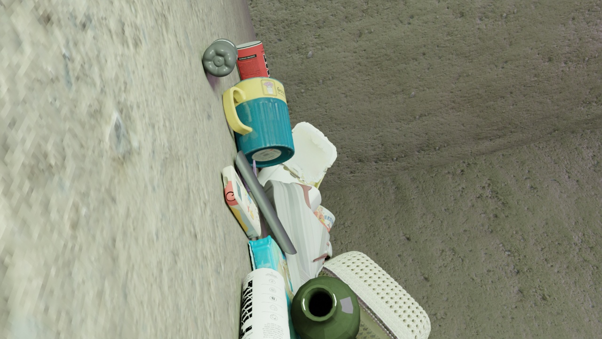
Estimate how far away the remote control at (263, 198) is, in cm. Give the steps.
Opposite edges: (236, 154), (291, 254)
Physical size parallel to the image plane ~ 14.5 cm
Size in pixels = sqrt((291 - 236)**2 + (254 - 154)**2) = 114 px
Focal length ~ 430 px
Depth = focal length * physical size / size in pixels = 430 * 14.5 / 114 = 54.7 cm
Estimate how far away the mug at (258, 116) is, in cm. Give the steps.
Opposite edges: (251, 77), (268, 166)
Physical size parallel to the image plane ~ 12.7 cm
Size in pixels = sqrt((268 - 251)**2 + (166 - 77)**2) = 91 px
Depth = focal length * physical size / size in pixels = 430 * 12.7 / 91 = 60.0 cm
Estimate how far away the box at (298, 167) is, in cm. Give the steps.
Opposite edges: (310, 123), (262, 185)
Physical size parallel to the image plane ~ 13.0 cm
Size in pixels = sqrt((310 - 262)**2 + (185 - 123)**2) = 78 px
Depth = focal length * physical size / size in pixels = 430 * 13.0 / 78 = 71.7 cm
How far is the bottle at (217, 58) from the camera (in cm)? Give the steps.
Opposite edges: (219, 39), (219, 77)
Physical size parallel to the image plane ~ 4.6 cm
Size in pixels = 77 - 39 = 38 px
Depth = focal length * physical size / size in pixels = 430 * 4.6 / 38 = 52.1 cm
